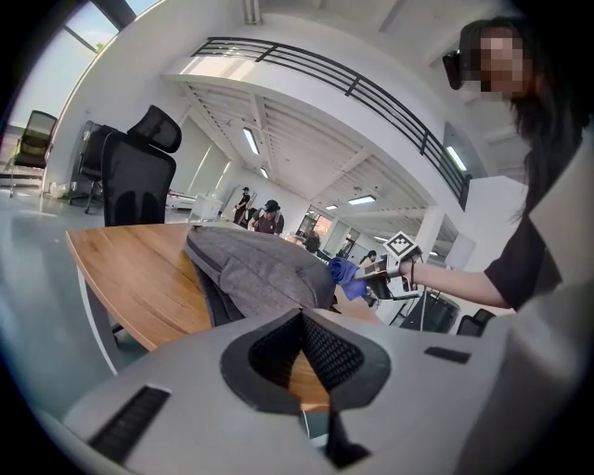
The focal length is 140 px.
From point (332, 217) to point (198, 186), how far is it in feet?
15.929

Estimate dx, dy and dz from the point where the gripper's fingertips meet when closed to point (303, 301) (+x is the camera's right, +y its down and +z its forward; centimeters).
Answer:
(0.0, 3.8, 8.3)

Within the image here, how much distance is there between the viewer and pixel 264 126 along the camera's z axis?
2426 mm

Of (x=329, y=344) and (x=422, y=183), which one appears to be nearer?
(x=329, y=344)

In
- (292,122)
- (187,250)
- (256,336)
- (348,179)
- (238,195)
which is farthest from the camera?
(238,195)

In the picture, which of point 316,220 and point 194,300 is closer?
point 194,300

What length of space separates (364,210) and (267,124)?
365.8cm

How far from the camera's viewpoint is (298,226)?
4945 millimetres

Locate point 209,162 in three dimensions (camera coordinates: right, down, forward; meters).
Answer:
(-3.104, -2.643, 4.041)

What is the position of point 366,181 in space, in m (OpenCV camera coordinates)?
(1.513, -1.294, 2.852)

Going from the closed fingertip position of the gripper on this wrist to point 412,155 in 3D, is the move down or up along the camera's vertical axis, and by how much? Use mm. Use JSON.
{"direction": "up", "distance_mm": 1293}

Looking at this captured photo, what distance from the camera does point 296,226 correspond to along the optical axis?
16.238 ft

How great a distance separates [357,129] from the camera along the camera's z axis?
4.681 ft

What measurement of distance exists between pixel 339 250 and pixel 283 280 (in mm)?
4804

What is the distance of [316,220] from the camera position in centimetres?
471.6

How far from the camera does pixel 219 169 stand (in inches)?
179.44

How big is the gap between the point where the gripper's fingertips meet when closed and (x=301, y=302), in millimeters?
91

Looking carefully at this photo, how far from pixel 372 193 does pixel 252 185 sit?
150.77 inches

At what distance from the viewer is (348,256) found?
15.645 ft

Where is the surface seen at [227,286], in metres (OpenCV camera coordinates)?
(-0.128, 0.086, 0.231)

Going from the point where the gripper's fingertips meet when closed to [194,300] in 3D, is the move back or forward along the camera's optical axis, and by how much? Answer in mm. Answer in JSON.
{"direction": "forward", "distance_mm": 106}

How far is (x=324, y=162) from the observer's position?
9.916 ft

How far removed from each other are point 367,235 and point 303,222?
2320 mm

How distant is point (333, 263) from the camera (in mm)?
420

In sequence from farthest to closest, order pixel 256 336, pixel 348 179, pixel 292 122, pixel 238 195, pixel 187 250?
pixel 238 195
pixel 348 179
pixel 292 122
pixel 187 250
pixel 256 336

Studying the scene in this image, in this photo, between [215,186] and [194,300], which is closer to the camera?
[194,300]

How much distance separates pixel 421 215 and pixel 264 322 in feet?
12.234
